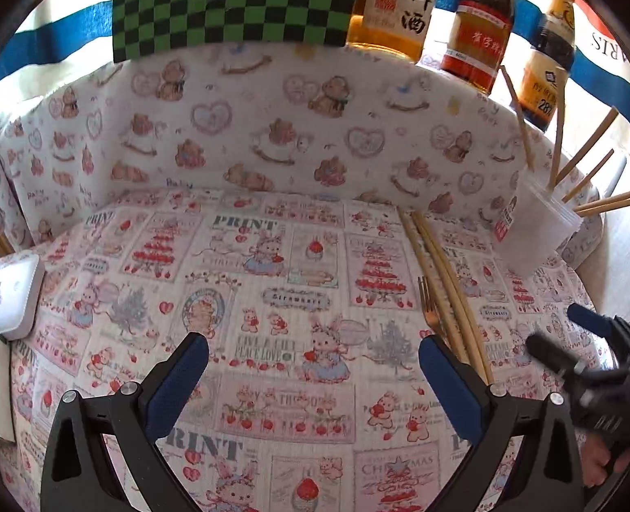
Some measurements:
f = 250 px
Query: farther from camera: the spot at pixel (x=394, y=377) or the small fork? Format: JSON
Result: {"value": "small fork"}
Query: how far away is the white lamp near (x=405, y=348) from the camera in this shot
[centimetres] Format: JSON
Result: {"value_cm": null}
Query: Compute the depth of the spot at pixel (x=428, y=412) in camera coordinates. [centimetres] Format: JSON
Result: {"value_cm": 11.8}
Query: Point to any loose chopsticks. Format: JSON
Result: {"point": [454, 284]}
